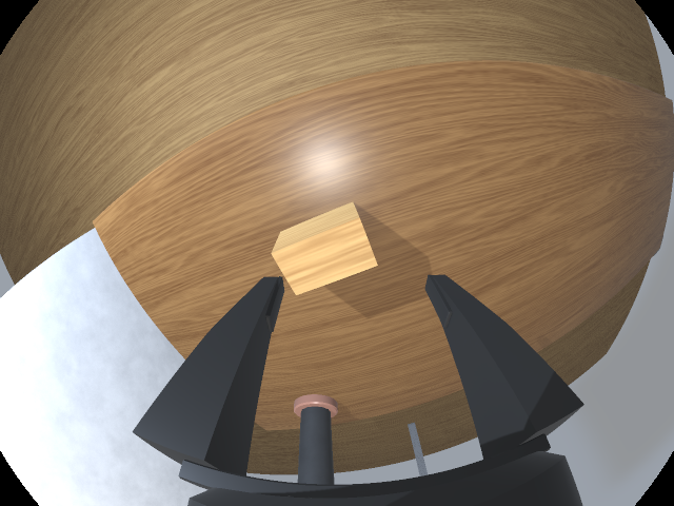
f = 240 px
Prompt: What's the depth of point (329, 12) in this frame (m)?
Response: 0.627 meters

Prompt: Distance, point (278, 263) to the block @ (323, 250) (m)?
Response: 0.044 meters

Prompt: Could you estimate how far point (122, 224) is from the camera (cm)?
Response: 24.4 centimeters

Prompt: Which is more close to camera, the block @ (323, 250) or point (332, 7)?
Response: the block @ (323, 250)

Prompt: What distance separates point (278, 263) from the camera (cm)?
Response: 22.1 centimeters

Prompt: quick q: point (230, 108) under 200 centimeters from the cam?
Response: yes

